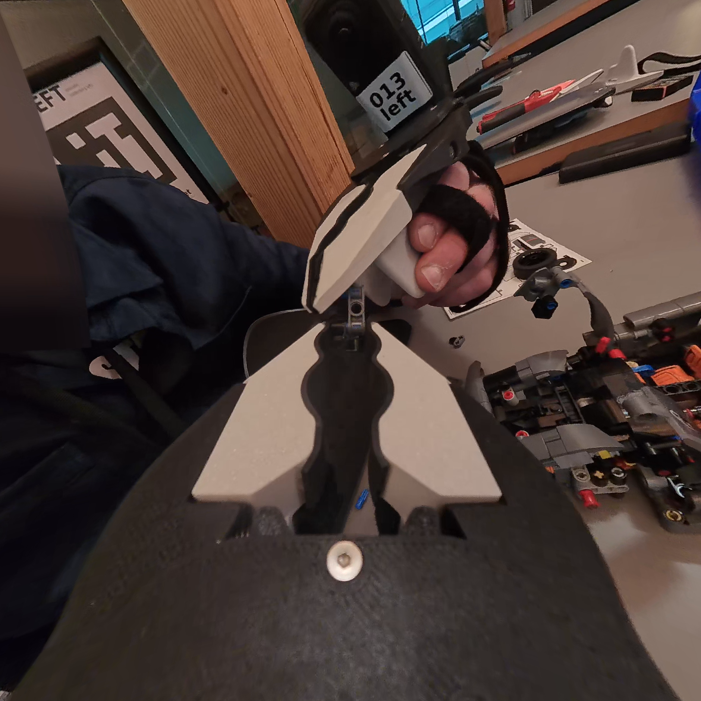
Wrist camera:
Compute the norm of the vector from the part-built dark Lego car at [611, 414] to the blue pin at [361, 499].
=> about 6.9 inches
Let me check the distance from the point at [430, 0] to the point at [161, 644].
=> about 262.7 inches
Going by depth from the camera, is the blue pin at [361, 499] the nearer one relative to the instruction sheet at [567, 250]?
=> yes
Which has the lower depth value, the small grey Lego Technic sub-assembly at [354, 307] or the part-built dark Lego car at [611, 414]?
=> the small grey Lego Technic sub-assembly
